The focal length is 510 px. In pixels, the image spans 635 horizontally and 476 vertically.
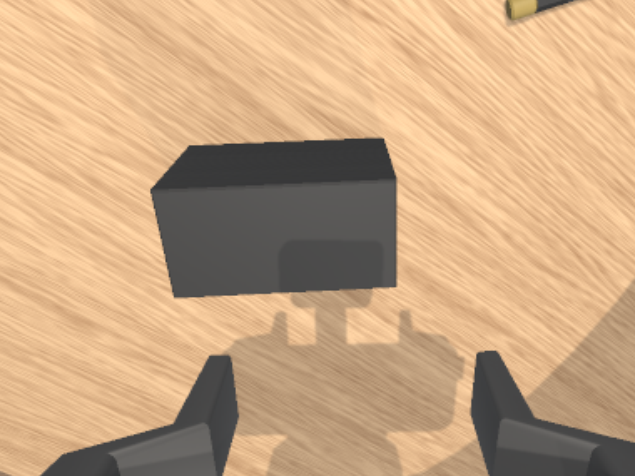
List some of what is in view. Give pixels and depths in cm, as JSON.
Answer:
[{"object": "block", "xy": [279, 217], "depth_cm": 21.1}]

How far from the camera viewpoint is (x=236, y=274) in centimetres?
22.4

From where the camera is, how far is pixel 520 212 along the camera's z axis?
0.899 ft

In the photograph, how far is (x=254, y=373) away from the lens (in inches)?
13.00

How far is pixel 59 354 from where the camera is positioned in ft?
1.073

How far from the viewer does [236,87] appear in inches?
9.83

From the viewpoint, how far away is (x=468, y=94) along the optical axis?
0.246 meters

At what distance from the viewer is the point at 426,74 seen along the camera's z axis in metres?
0.243

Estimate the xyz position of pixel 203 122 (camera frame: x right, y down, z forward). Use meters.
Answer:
(-0.055, -0.058, 0.258)

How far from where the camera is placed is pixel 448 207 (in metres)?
0.274
